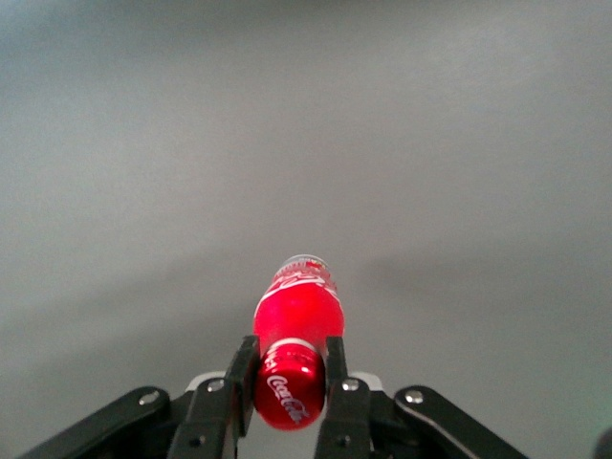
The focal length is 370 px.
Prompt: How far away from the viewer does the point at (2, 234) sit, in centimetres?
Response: approx. 52.5 centimetres

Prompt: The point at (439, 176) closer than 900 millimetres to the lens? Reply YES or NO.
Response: YES

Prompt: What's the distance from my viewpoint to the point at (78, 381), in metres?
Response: approx. 0.545 metres

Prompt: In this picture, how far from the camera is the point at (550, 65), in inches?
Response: approx. 19.5 inches

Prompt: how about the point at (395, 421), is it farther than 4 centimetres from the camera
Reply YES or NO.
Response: YES

